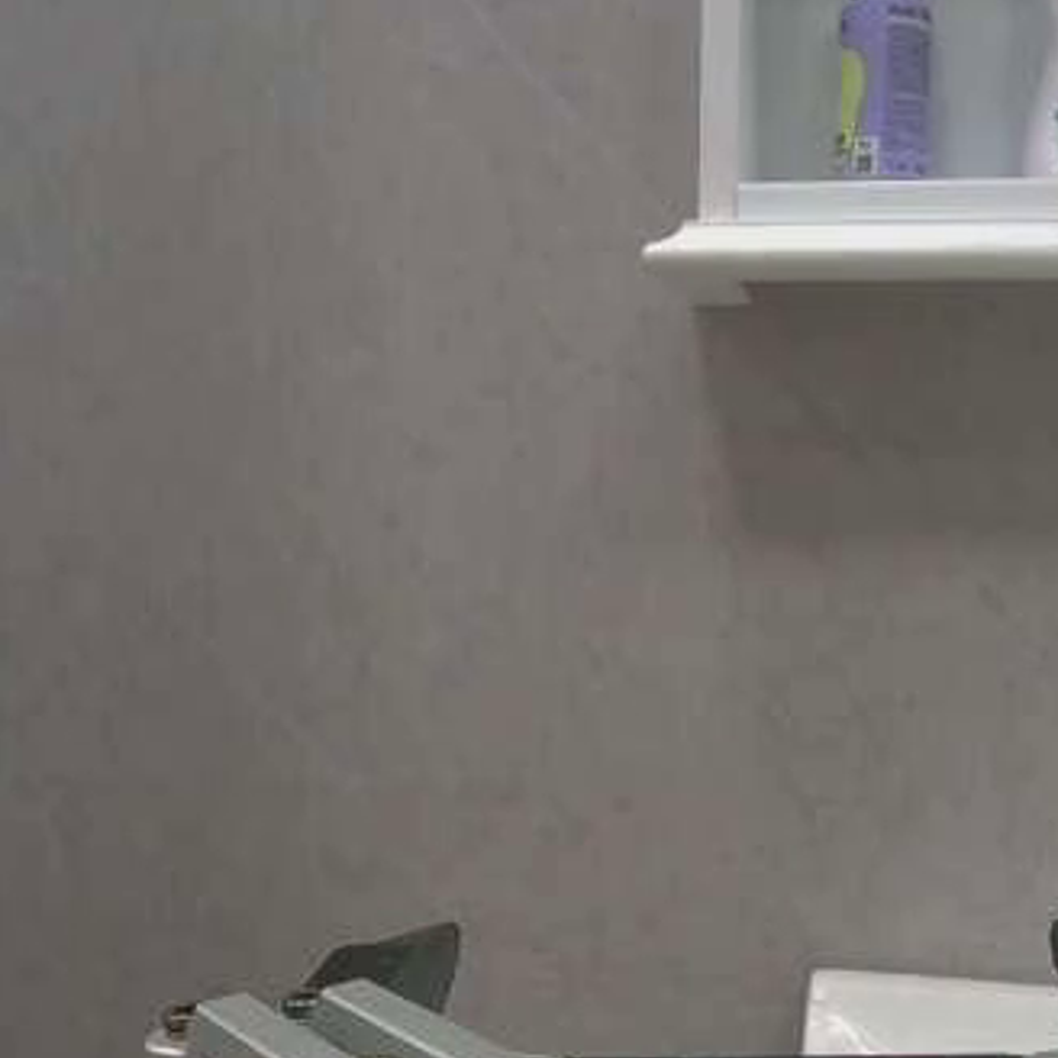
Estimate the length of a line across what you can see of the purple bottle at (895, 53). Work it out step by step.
Real size: about 4.1 cm
Edges: (843, 53), (930, 53)
Apparent size = 930 - 843 = 87 px
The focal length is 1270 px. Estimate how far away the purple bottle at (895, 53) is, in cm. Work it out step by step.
Distance = focal length * real size / apparent size = 1270 * 4.1 / 87 = 59.9 cm
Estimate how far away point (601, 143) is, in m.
0.69
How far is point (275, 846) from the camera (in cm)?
78.0
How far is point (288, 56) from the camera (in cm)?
70.7
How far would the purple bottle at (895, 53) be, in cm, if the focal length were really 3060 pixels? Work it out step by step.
Distance = focal length * real size / apparent size = 3060 * 4.1 / 87 = 144.2 cm
